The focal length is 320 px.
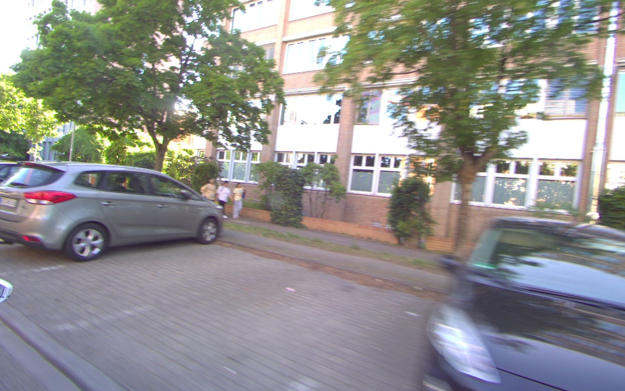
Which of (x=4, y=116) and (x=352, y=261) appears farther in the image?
(x=4, y=116)

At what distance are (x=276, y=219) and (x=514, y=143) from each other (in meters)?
9.03

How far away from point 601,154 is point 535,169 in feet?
7.14

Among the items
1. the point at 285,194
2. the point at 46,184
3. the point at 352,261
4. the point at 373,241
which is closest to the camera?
the point at 46,184

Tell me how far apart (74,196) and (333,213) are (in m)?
13.9

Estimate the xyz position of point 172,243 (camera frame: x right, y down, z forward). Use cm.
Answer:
(-330, 88, 751)

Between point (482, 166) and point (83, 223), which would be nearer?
point (83, 223)

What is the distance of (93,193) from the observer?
17.4 feet

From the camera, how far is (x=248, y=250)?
7.45m

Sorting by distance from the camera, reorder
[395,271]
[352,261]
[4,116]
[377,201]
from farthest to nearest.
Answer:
[4,116], [377,201], [352,261], [395,271]

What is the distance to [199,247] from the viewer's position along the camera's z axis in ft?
24.4

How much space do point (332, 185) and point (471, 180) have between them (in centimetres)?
824

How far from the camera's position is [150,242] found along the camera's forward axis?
636 cm

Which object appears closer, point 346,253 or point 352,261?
point 352,261

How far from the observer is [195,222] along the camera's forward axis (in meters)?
7.28

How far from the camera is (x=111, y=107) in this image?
11.4m

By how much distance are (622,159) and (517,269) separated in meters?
13.4

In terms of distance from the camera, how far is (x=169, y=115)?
13700 mm

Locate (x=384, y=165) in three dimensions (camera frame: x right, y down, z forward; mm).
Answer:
(4620, -2469, 21047)

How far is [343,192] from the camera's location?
15617mm

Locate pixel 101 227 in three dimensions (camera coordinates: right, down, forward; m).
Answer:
(-3.72, 0.39, 5.62)

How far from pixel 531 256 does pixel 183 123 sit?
53.9 feet

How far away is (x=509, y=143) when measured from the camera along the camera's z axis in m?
7.96
